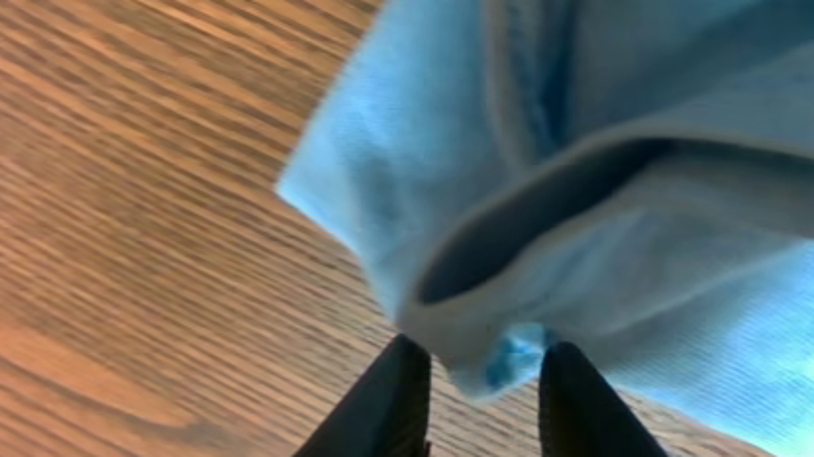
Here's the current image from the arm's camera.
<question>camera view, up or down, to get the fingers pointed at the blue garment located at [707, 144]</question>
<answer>Up</answer>
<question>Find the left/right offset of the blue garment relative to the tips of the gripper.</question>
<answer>1.3 inches right</answer>
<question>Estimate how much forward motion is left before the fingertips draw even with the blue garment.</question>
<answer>0.5 inches</answer>
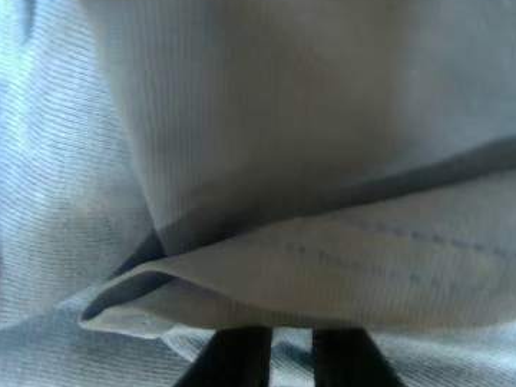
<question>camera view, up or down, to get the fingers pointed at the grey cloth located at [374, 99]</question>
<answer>Up</answer>
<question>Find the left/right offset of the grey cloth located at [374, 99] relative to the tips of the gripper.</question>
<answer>0.6 inches right</answer>
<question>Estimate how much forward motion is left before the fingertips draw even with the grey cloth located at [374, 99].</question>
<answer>0.5 inches</answer>
